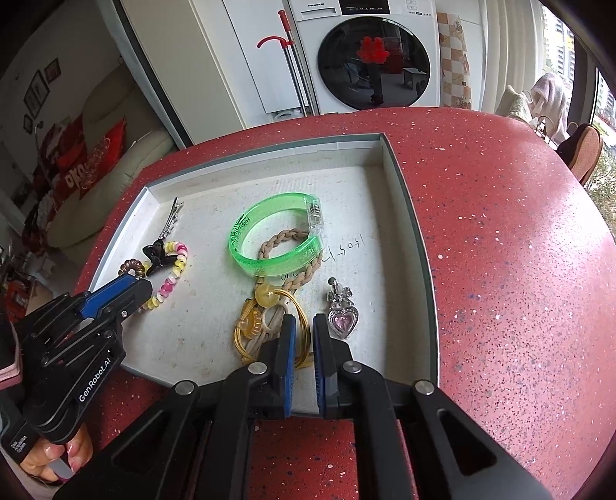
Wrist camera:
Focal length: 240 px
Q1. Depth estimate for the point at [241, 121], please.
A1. About 78.5 centimetres.

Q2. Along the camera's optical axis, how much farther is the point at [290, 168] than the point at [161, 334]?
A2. About 6.3 centimetres.

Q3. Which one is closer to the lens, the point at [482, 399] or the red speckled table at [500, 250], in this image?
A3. The point at [482, 399].

